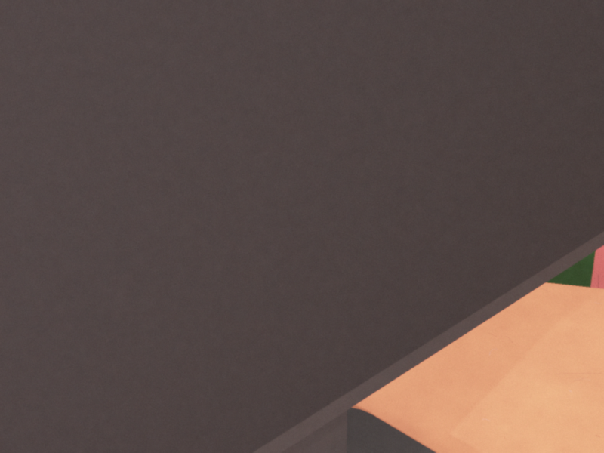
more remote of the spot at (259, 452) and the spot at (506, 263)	The spot at (506, 263)
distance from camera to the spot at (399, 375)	62 cm
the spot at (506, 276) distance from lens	66 cm
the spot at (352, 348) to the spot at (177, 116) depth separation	13 cm
